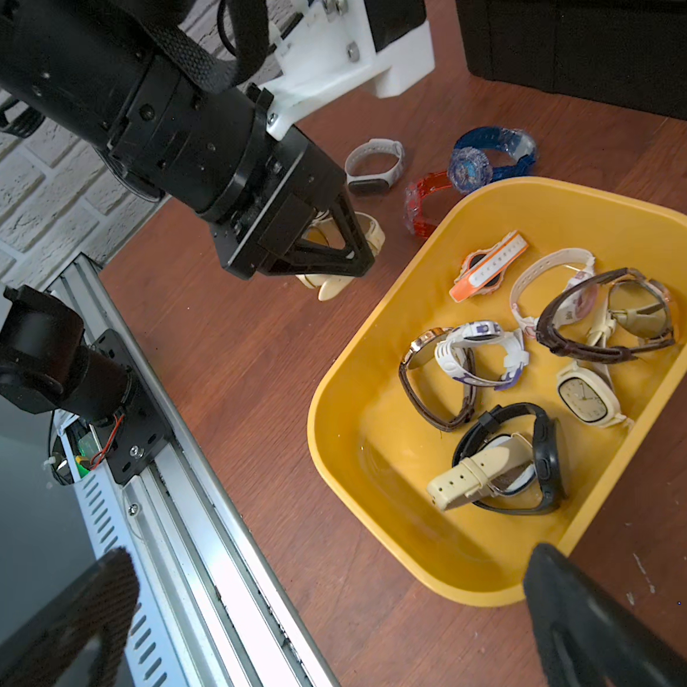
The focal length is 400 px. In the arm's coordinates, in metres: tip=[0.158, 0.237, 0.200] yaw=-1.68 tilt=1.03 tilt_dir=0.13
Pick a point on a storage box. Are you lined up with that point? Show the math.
Storage box: pixel (340, 389)
Where the gripper would land, going straight down: (432, 582)
Offset right in the picture: about -0.056 m
Offset up in the picture: about 0.114 m
Picture right, in the arm's axes = (cos(yaw), sin(yaw)) = (cos(-1.68), sin(-1.68)) = (-0.109, -0.994)
Picture up, in the arm's axes = (-sin(yaw), cos(yaw)) = (0.994, -0.109)
Move = offset right * picture right + offset up * picture up = -0.056 * (-0.109, -0.994) + 0.114 * (0.994, -0.109) = (0.119, 0.043) m
New position = tip + move = (0.158, 0.237) + (0.119, 0.043) = (0.277, 0.280) m
Length of the move = sqrt(0.119^2 + 0.043^2) = 0.127 m
Lined up (within 0.02 m)? 0.127 >= 0.02, so no
